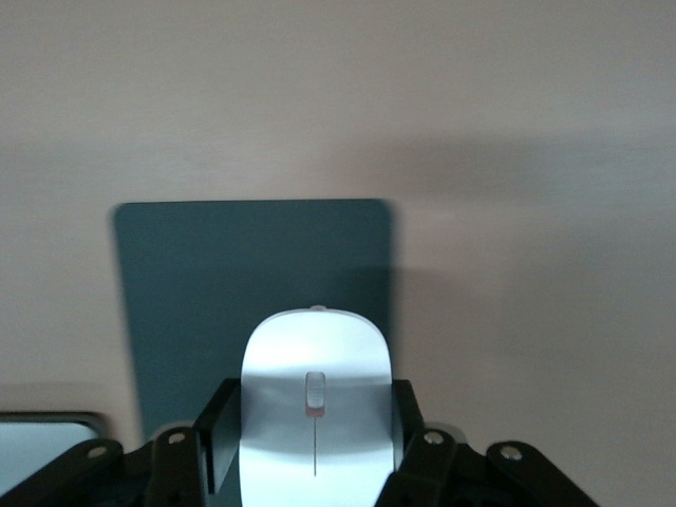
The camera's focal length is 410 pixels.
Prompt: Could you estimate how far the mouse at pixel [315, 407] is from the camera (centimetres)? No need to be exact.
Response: 14 centimetres

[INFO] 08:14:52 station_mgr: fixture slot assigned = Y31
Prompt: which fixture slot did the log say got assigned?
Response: Y31

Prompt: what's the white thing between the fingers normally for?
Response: Moving a cursor and clicking

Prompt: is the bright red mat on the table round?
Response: No, it's dark blue-green and rectangular

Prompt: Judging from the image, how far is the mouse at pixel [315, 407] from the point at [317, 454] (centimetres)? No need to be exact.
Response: 2 centimetres

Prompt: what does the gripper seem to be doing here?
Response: Picking up or placing a computer mouse

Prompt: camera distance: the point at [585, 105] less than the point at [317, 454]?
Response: no

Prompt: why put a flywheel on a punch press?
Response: It stores energy between strokes so a smaller motor can deliver a big burst of force.

